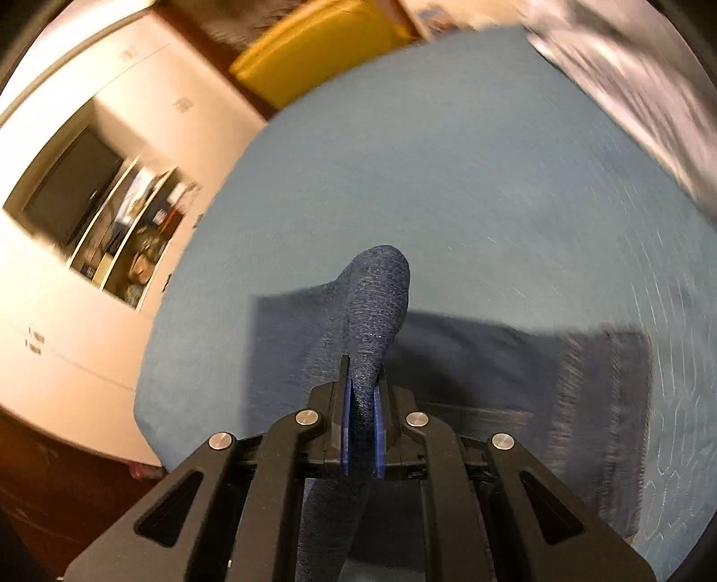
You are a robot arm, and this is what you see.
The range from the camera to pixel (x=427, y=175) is 39.8 cm.
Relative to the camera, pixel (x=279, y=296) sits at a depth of 43.1 cm.
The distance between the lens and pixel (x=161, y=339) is 65.6 cm.
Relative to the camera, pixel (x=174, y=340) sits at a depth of 59.4 cm.
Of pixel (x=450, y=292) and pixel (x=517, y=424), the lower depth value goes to pixel (x=517, y=424).
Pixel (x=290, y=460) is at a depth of 6.2 cm.
